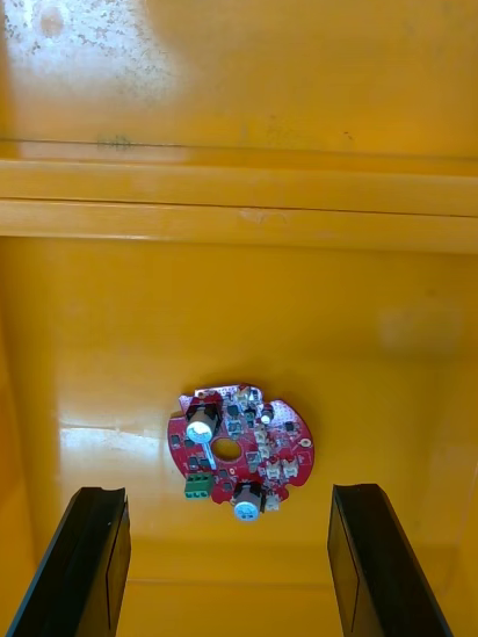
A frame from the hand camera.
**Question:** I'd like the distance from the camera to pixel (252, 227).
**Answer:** 18.0 cm

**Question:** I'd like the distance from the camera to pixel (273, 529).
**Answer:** 32.8 cm

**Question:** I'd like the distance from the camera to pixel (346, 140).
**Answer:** 22.7 cm

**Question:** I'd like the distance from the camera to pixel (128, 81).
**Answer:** 21.6 cm

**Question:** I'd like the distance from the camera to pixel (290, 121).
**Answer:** 22.3 cm

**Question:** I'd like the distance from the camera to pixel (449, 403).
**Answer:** 28.8 cm

